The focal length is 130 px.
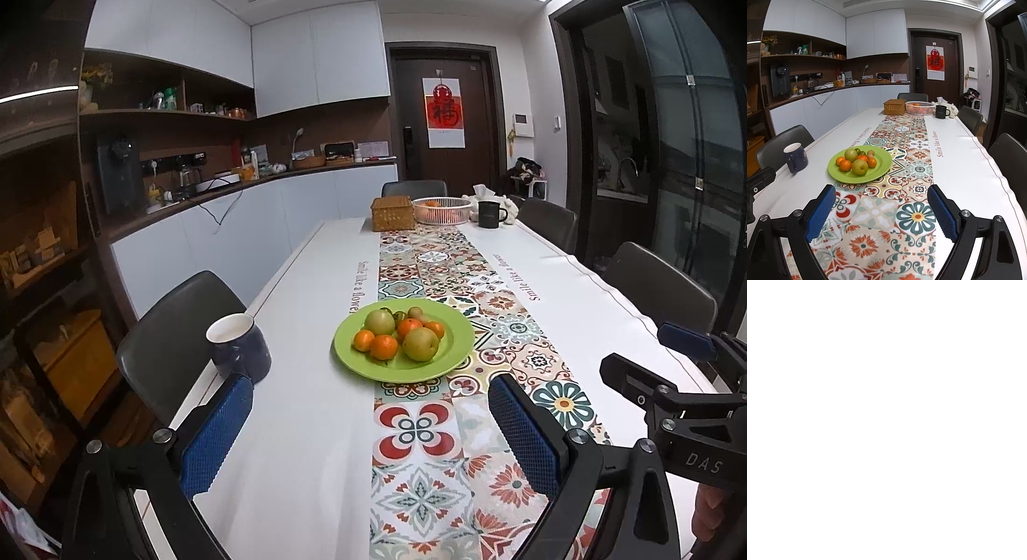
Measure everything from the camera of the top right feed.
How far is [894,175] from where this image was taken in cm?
39.5

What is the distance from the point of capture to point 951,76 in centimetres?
205.1

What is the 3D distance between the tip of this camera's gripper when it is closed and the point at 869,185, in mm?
248

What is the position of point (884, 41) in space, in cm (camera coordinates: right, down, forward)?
(-2.4, -152.4, 164.8)

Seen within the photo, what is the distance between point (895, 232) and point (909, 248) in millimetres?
49

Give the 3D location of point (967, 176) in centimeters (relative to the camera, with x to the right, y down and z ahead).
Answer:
(26.3, 11.4, 36.1)

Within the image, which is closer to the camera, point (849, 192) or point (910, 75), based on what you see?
point (849, 192)

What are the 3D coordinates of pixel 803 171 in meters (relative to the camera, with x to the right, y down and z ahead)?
(-0.305, 0.112, 0.408)

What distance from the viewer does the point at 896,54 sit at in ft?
6.059

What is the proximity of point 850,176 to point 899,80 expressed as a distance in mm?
2091

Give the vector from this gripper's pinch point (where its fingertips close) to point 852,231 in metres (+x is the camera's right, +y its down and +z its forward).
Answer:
(-0.066, 0.145, 0.097)

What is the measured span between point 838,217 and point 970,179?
15.62 inches

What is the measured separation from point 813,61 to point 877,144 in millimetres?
1749

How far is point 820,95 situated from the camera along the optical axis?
1272mm

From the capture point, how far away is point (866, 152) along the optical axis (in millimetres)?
499

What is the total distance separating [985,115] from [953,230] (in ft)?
7.166

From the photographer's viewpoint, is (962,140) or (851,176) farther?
(962,140)

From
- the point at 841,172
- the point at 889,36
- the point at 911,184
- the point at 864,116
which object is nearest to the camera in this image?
the point at 911,184

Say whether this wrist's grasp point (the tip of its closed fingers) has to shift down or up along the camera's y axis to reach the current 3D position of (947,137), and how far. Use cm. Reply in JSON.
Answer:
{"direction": "up", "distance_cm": 5.8}

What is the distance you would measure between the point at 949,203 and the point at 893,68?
236.3 cm

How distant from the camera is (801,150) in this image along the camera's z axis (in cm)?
41.2

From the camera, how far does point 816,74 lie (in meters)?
1.597

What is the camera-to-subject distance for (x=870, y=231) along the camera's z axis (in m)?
0.225

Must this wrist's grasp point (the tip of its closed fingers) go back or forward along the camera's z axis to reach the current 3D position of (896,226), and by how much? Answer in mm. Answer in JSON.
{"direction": "forward", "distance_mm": 110}

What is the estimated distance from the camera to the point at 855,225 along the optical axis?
236 millimetres

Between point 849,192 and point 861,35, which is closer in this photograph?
point 849,192

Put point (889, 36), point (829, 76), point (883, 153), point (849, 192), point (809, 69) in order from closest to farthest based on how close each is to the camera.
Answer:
point (849, 192) → point (883, 153) → point (809, 69) → point (889, 36) → point (829, 76)
